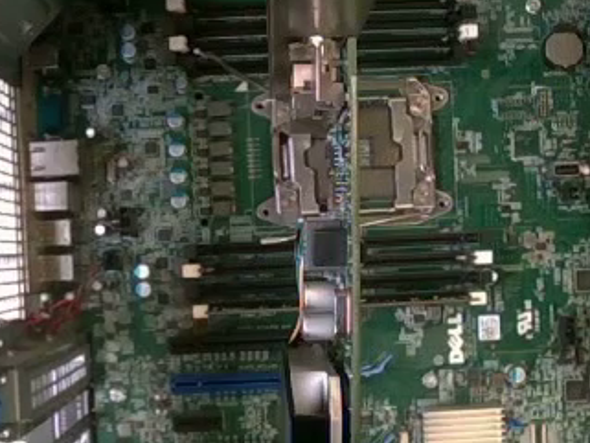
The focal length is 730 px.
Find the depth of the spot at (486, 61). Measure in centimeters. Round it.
39 cm
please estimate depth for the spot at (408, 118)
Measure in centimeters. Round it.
38 cm
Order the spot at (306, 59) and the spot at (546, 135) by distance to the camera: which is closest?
the spot at (306, 59)
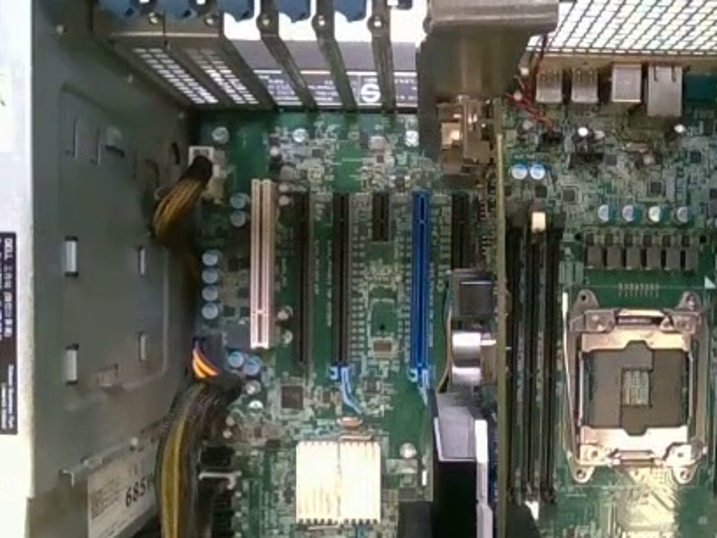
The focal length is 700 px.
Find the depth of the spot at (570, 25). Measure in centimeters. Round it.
29 cm
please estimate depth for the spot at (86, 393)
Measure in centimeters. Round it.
27 cm
